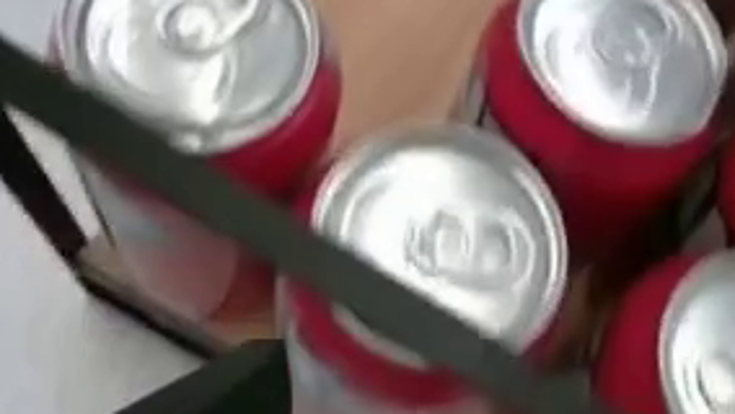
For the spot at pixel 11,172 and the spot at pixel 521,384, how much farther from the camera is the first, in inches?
2.9 in
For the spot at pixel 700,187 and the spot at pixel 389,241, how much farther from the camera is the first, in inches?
2.0 in
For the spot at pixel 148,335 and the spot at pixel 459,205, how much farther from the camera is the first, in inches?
5.7 in
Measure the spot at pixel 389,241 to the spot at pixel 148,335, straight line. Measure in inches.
6.9 in
